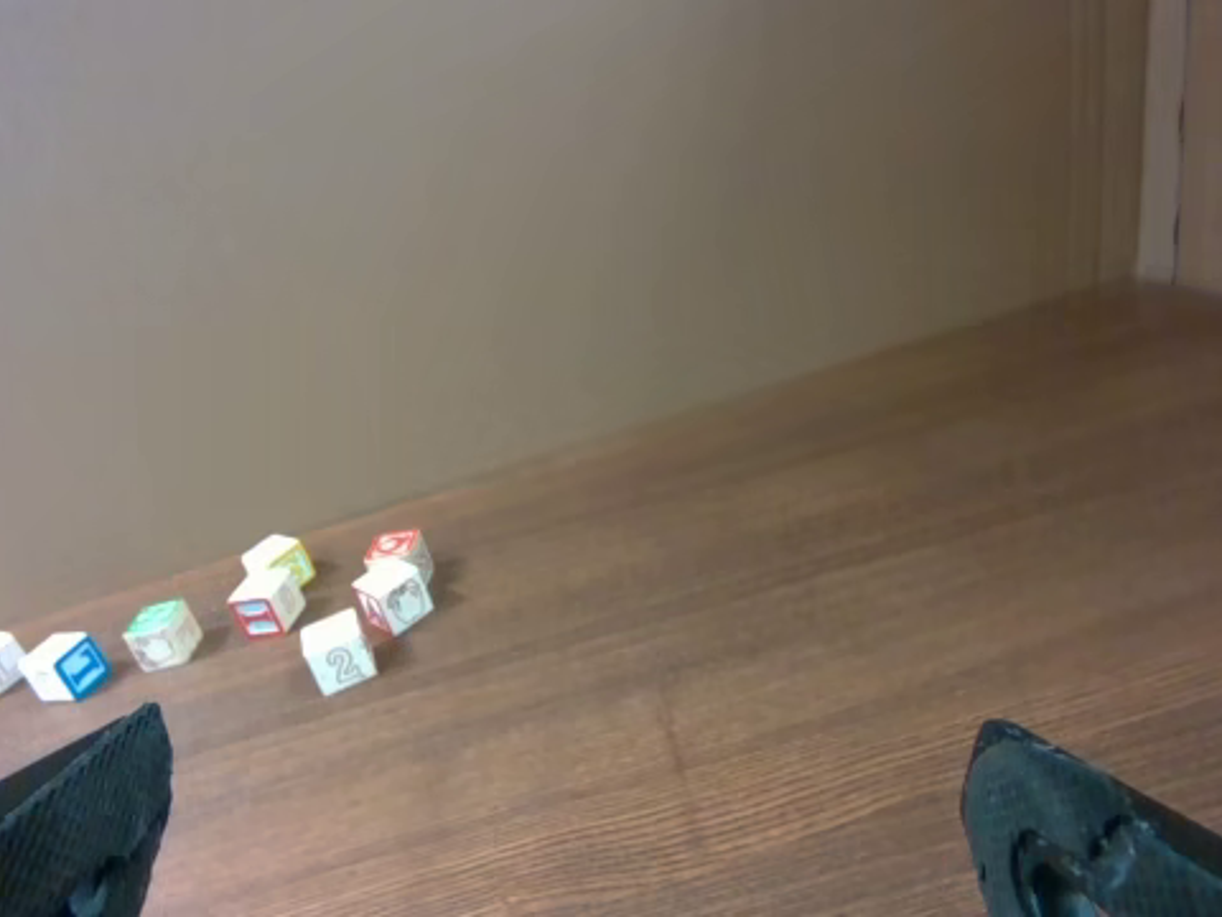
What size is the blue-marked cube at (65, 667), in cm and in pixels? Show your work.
Physical span ~ 3.9 cm
Opposite edges: (46, 642), (85, 693)
Span in the image = sqrt((85 - 46)**2 + (693 - 642)**2) = 64 px
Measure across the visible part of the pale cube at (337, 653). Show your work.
Physical span ~ 3.7 cm
Opposite edges: (324, 621), (351, 684)
Span in the image = sqrt((351 - 324)**2 + (684 - 621)**2) = 69 px
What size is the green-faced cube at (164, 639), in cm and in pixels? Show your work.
Physical span ~ 4.0 cm
Opposite edges: (148, 606), (176, 663)
Span in the image = sqrt((176 - 148)**2 + (663 - 606)**2) = 64 px
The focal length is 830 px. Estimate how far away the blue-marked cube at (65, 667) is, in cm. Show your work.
Distance = focal length * physical span / span in the image = 830 * 3.9 / 64 = 50.6 cm
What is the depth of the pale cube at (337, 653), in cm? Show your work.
Distance = focal length * physical span / span in the image = 830 * 3.7 / 69 = 44.5 cm
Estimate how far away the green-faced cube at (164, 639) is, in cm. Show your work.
Distance = focal length * physical span / span in the image = 830 * 4.0 / 64 = 51.9 cm
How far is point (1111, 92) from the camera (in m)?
0.612
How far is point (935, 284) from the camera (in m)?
0.646
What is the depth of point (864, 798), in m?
0.300
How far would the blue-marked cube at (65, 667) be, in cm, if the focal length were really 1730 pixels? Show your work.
Distance = focal length * physical span / span in the image = 1730 * 3.9 / 64 = 105.4 cm
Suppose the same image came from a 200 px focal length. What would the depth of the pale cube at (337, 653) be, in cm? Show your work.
Distance = focal length * physical span / span in the image = 200 * 3.7 / 69 = 10.7 cm
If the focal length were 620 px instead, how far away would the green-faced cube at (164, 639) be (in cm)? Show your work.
Distance = focal length * physical span / span in the image = 620 * 4.0 / 64 = 38.8 cm
